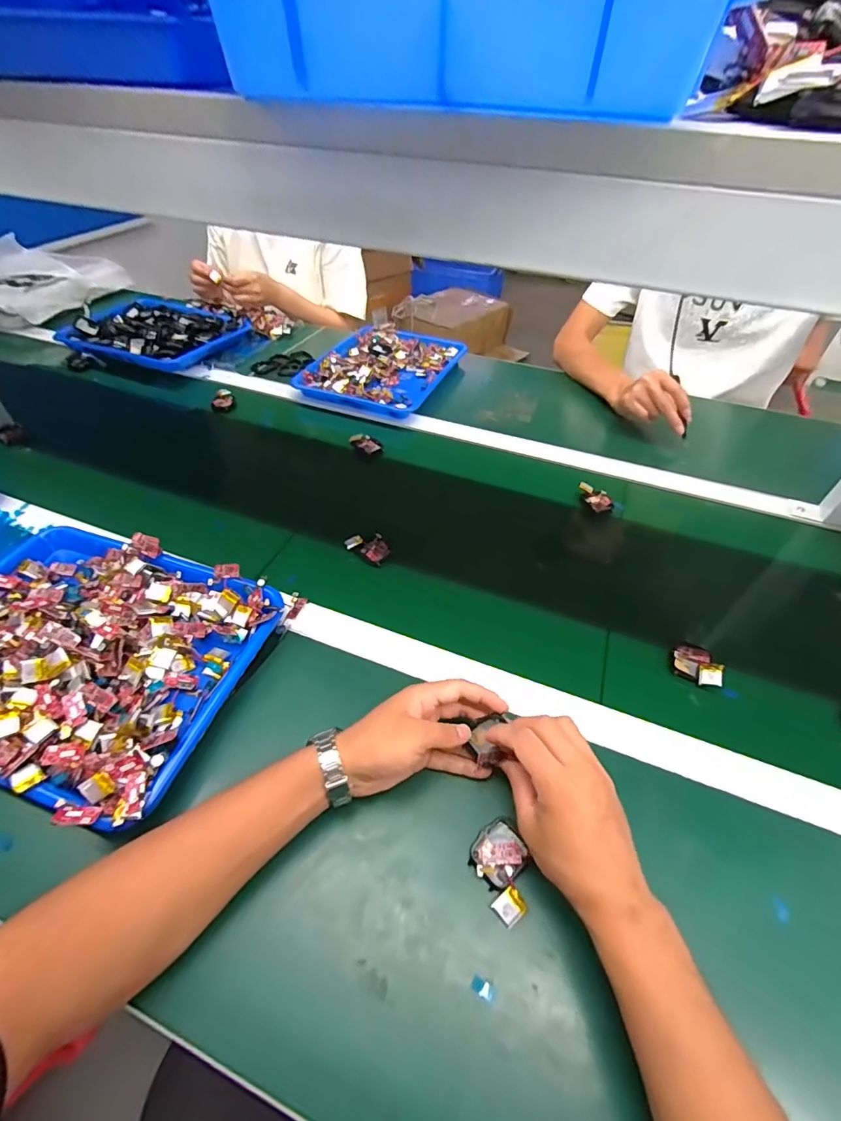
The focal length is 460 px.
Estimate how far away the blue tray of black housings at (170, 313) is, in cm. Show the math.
Edge pixels: (56, 339), (252, 329)
Real size ~ 41.6 cm
Size in the image = sqrt((252 - 56)**2 + (339 - 329)**2) = 196 px
Distance from the camera = focal length * real size / size in the image = 460 * 41.6 / 196 = 97.6 cm
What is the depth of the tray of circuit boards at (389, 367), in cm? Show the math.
Edge pixels: (292, 384), (465, 348)
Real size ~ 35.7 cm
Size in the image = sqrt((465 - 292)**2 + (384 - 348)**2) = 177 px
Distance from the camera = focal length * real size / size in the image = 460 * 35.7 / 177 = 92.8 cm
